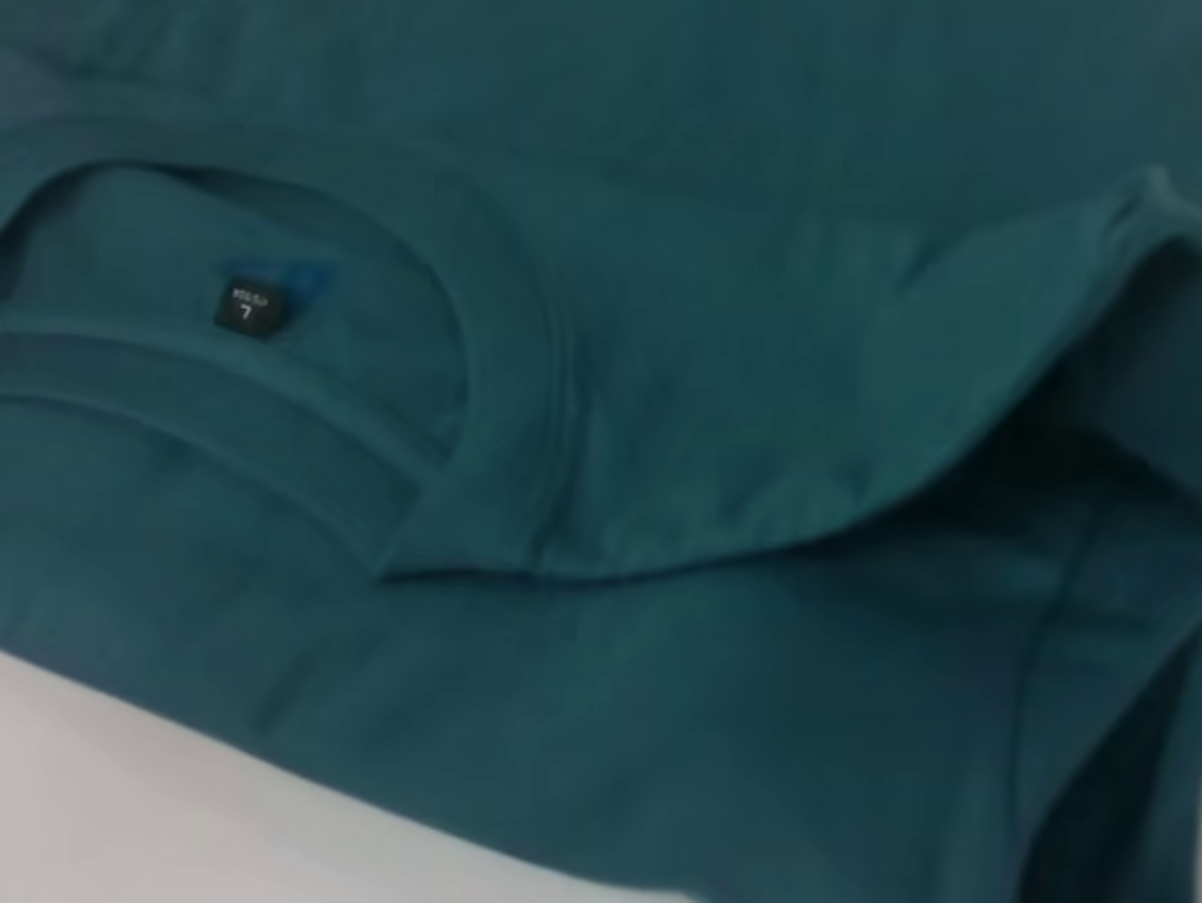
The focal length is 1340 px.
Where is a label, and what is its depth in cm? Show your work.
Pixel: (251, 305)
Opposite edges: (244, 334), (262, 281)
Apparent size = sqrt((262 - 244)^2 + (334 - 281)^2) = 56 px
True size: about 1.6 cm
Distance = focal length * true size / apparent size = 1340 * 1.6 / 56 = 38.3 cm
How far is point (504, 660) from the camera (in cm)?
28.8
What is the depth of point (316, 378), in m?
0.34
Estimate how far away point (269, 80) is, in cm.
41.2
